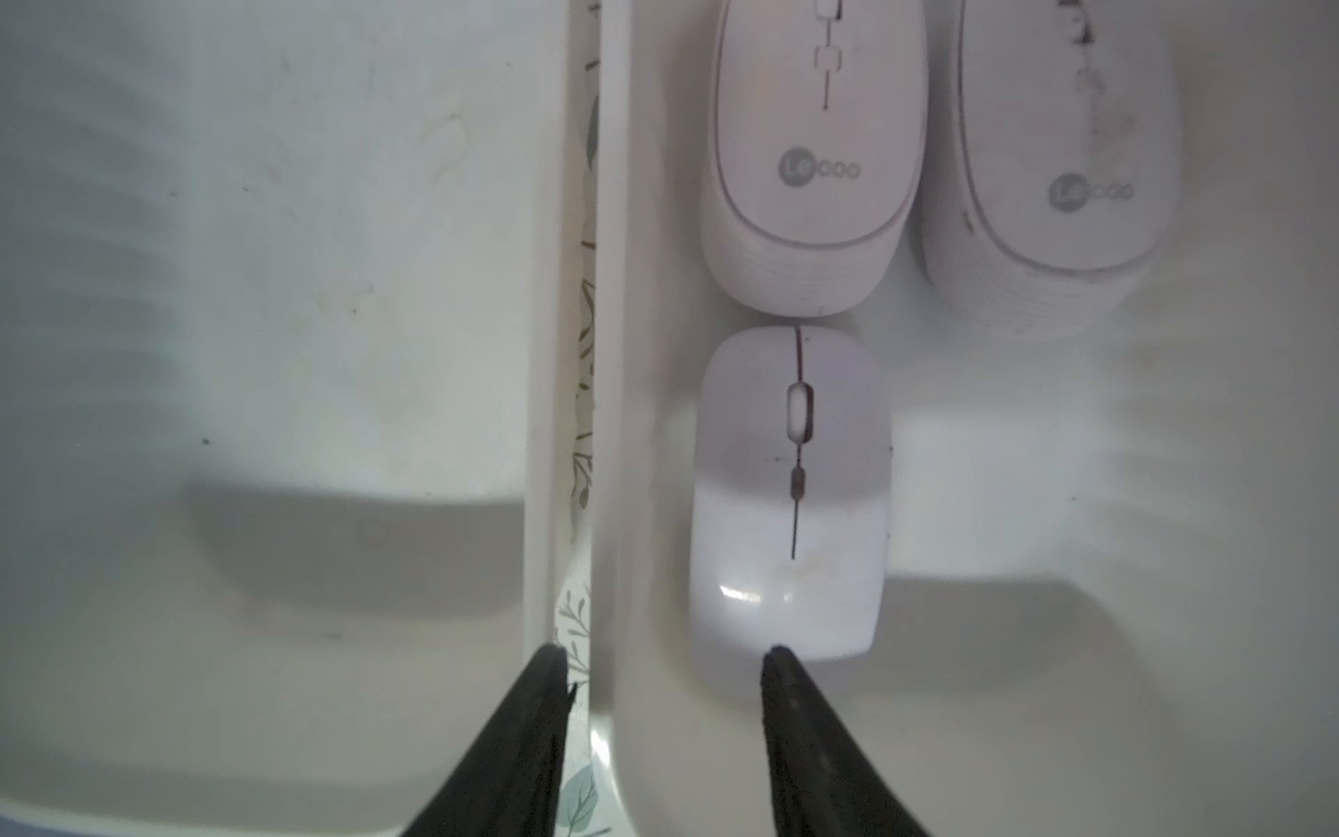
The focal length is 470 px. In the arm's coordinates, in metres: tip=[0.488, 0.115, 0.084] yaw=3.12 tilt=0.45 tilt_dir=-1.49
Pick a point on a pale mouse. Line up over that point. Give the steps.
Pale mouse: pixel (790, 508)
Going straight down, the gripper lands at: (675, 572)
Gap right in the picture ≈ 0.030 m
Gap up in the picture ≈ 0.027 m
Picture right, in the arm's axes = (cos(yaw), sin(yaw)) = (cos(3.12), sin(3.12)) = (-1.000, 0.022)
Picture up, in the arm's axes = (-sin(yaw), cos(yaw)) = (-0.022, -1.000)
Move = gap right × picture right + gap up × picture up = 0.030 × (-1.000, 0.022) + 0.027 × (-0.022, -1.000) = (-0.031, -0.026) m
New position = tip + move = (0.488, 0.115) + (-0.031, -0.026) = (0.457, 0.089) m
Length of the move = √((-0.031)² + (-0.026)²) = 0.040 m
Lined up before moving (within 0.02 m)? 0.040 ≥ 0.02, so no
